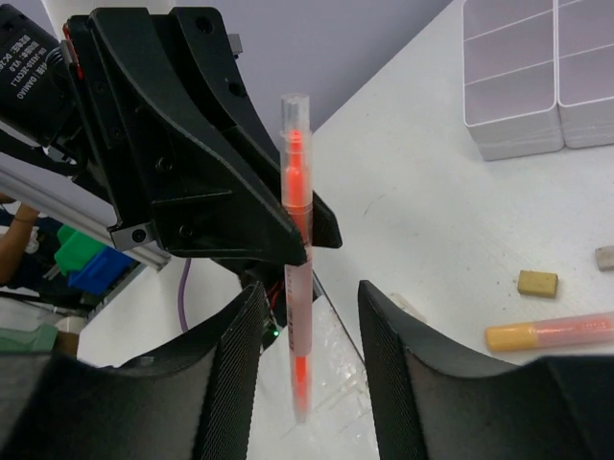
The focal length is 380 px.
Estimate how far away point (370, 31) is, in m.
0.72
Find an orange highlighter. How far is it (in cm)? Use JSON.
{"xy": [297, 192], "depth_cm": 11.6}
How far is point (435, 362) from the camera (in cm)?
6.8
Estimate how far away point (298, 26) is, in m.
0.67
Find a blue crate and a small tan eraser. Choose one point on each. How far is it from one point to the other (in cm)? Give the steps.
Blue crate: at (107, 265), depth ≈ 103.3 cm
Small tan eraser: at (533, 283), depth ≈ 36.8 cm
Offset across the image ≈ 78.6 cm
Depth offset = 103.3 − 36.8 = 66.5 cm
Distance = √(offset across the image² + depth offset²) = √(78.6² + 66.5²) = 103.0 cm
